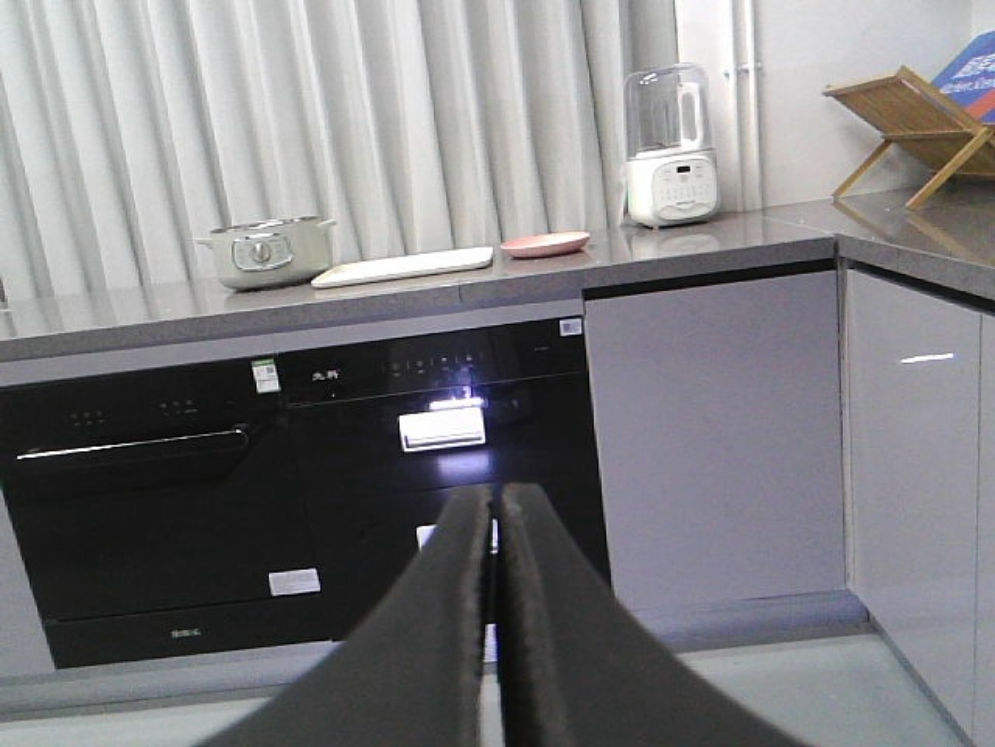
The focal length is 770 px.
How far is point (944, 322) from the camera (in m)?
1.075
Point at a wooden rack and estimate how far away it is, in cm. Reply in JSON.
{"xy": [913, 117], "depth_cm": 163.8}
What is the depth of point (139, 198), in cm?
204.0
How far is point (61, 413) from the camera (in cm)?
151.0
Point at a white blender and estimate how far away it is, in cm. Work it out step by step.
Pixel: (672, 179)
Opposite edges: (659, 69), (676, 222)
Size in pixels = sqrt((676 - 659)^2 + (222 - 69)^2) = 154 px
True size ≈ 36.1 cm
Distance from the camera = focal length * true size / size in pixels = 770 * 36.1 / 154 = 180.5 cm
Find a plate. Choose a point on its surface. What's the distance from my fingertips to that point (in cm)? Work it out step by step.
Where the fingertips would meet: pixel (497, 542), depth ≈ 12.0 cm
Plate: pixel (548, 245), depth ≈ 159.4 cm
Ahead = object depth - fingertip depth = 159.4 - 12.0 = 147.4 cm
Right of the fingertips ≈ 10.6 cm
Down from the fingertips ≈ -24.9 cm
Distance = sqrt(ahead^2 + right^2 + down^2) = sqrt(147.4^2 + 10.6^2 + (-24.9)^2) = 149.9 cm
